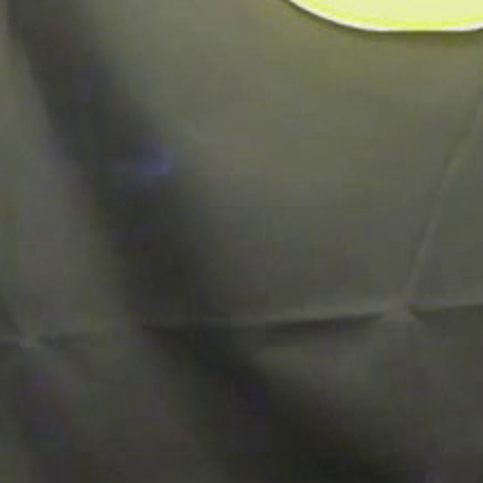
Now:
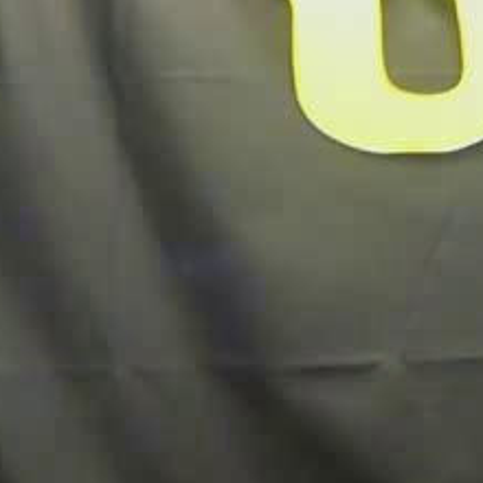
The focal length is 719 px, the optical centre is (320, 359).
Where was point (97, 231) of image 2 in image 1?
out of view
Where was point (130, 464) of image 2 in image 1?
[56, 462]
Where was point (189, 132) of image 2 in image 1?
[108, 11]
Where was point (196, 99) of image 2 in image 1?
out of view
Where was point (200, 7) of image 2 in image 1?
out of view
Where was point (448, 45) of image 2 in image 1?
out of view
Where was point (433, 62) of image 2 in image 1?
out of view
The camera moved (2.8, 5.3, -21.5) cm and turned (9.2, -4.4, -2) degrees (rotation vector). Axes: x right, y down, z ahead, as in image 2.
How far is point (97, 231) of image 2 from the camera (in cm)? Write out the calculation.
In image 1: out of view, so can't triangulate
Depth by eye ≈ 77.2 cm
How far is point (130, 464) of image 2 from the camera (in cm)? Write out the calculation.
In image 1: (56, 462)
Lens distortion: too large to triangulate
Depth by eye ≈ 80.3 cm
